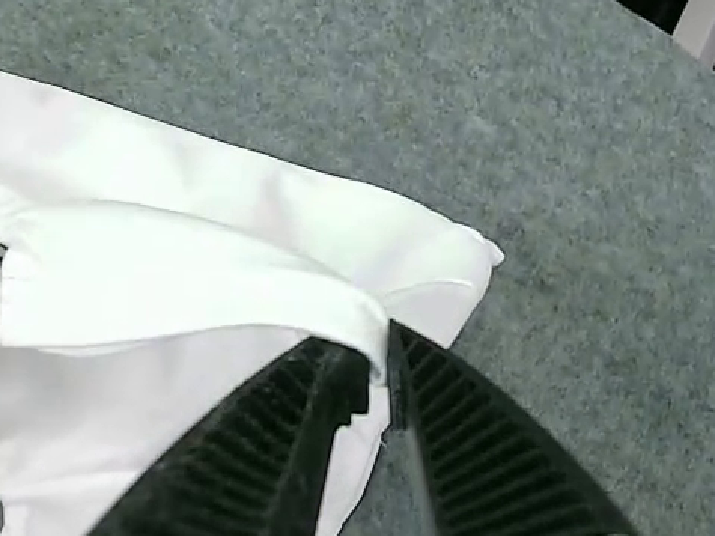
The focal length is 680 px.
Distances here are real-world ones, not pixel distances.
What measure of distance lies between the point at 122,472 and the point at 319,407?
0.209 m

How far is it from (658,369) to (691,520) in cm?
7.8

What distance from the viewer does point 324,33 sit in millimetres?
337

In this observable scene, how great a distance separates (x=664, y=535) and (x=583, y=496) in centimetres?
30.1

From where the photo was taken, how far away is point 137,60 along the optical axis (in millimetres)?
316

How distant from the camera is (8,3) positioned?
0.309 m

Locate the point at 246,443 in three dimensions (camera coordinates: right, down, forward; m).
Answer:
(-0.016, 0.026, 0.102)

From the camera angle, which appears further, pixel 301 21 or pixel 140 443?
pixel 301 21

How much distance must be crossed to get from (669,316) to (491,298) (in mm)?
102

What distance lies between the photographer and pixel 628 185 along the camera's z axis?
36.1cm

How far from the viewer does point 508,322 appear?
336 millimetres

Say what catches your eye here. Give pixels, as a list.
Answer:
- white shirt (188, 279)

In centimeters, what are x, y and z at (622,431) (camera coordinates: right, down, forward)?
(13.5, 8.3, 34.2)

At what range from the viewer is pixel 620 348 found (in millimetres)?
348

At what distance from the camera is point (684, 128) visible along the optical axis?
0.373m

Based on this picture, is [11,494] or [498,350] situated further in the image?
[498,350]

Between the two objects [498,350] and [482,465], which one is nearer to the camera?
[482,465]

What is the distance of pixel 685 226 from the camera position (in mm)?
366
